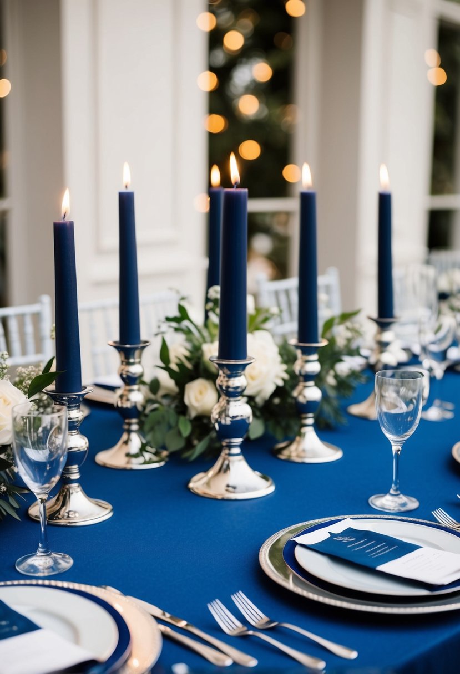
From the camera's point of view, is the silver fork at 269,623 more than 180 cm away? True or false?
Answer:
false
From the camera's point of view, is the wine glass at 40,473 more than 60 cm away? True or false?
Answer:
true
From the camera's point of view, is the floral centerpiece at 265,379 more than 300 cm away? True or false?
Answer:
false
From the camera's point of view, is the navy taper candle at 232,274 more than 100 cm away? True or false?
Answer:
true
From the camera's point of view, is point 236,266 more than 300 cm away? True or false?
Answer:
false
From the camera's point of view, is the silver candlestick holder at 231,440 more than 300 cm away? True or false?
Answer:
false
